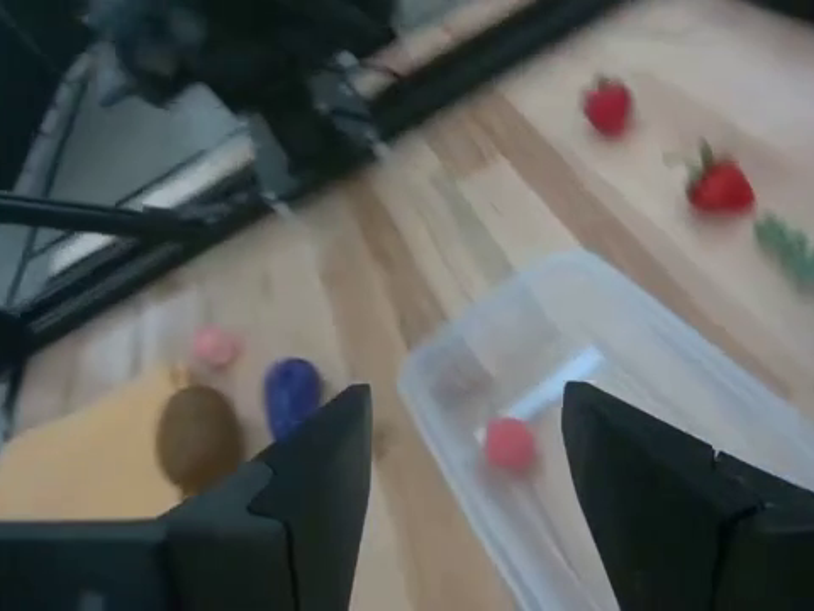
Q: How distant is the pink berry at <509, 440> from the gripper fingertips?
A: My estimate: 0.174 m.
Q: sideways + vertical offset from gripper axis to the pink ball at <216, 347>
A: The sideways and vertical offset from the gripper's axis to the pink ball at <216, 347> is 0.162 m left and 0.117 m down.
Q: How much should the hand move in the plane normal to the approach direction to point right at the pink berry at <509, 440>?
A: The gripper should go 0.035 m right and 0.101 m down.
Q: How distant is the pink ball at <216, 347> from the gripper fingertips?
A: My estimate: 0.346 m.
